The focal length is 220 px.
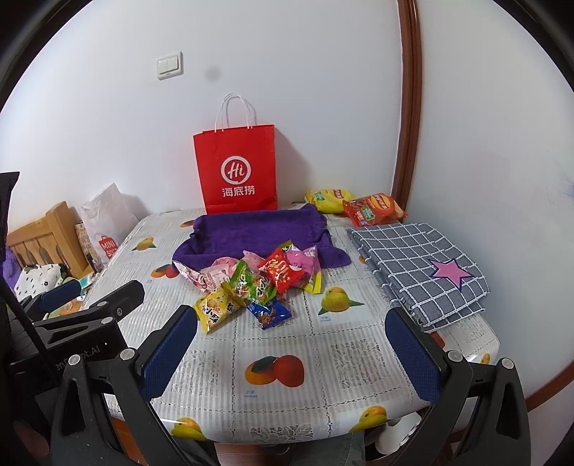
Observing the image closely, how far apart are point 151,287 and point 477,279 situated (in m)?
0.726

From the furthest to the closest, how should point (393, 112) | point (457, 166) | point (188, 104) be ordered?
point (393, 112), point (188, 104), point (457, 166)

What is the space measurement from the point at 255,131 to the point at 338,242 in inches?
14.49

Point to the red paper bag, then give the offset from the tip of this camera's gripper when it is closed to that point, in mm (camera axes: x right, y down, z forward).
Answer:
[239, 172], offset (-148, -239, 463)

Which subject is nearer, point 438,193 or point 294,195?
point 438,193

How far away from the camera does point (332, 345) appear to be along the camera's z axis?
0.312 m

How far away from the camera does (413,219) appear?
2.472ft

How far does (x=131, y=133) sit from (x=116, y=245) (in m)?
0.401

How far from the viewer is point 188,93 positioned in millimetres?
520

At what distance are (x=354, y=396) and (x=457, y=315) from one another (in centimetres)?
25.6

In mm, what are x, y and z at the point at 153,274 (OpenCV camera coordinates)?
(-326, 71, 448)

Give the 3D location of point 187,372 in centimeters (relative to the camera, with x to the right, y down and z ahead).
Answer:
(-15.3, 19.1, 26.3)

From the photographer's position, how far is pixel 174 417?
197mm

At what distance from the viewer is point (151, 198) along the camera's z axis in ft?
2.311

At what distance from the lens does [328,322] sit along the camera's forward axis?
1.146 ft

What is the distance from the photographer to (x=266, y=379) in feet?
0.870

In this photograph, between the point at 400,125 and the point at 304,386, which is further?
the point at 400,125

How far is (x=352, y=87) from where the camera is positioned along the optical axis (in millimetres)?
569
